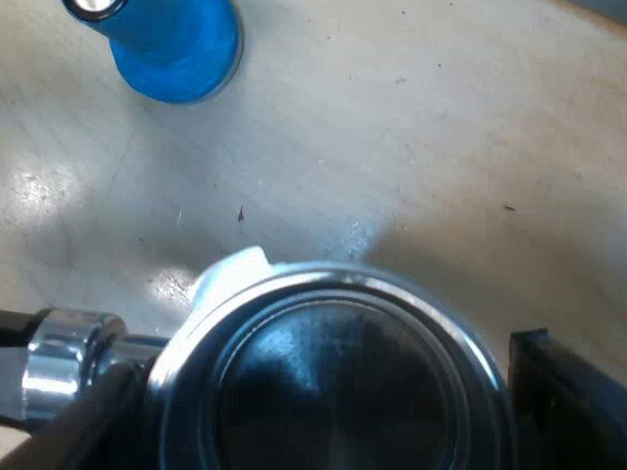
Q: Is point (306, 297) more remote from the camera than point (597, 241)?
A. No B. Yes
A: A. No
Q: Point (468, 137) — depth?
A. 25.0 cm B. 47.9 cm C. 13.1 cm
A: A. 25.0 cm
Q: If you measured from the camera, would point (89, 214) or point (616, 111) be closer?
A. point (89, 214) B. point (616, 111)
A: B. point (616, 111)
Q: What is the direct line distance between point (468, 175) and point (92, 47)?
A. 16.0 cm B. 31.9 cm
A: A. 16.0 cm
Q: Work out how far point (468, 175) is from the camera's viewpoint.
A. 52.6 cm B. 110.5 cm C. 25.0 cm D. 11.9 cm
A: C. 25.0 cm
